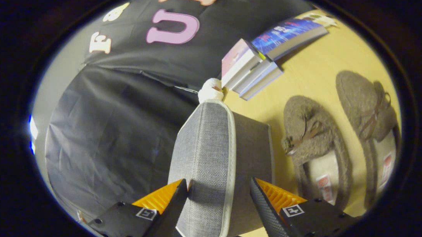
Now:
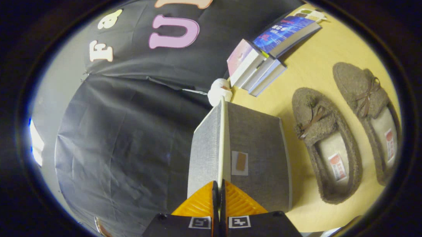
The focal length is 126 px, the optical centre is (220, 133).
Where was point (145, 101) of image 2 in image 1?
[135, 96]
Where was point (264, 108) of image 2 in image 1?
[253, 113]
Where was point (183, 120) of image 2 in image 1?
[172, 118]
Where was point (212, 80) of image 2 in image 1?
[204, 79]
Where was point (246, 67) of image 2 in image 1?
[239, 68]
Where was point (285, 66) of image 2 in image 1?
[282, 70]
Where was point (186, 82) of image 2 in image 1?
[179, 79]
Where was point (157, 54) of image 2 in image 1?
[153, 49]
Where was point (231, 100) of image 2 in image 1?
[221, 102]
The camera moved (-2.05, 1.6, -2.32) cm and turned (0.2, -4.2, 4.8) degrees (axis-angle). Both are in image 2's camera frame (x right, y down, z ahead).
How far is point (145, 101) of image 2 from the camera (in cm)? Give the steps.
Same point in image 1: (135, 96)
Lens distortion: too large to triangulate
Depth ≈ 76.8 cm
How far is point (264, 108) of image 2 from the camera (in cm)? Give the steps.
Same point in image 1: (253, 113)
Lens distortion: too large to triangulate
Depth ≈ 36.5 cm
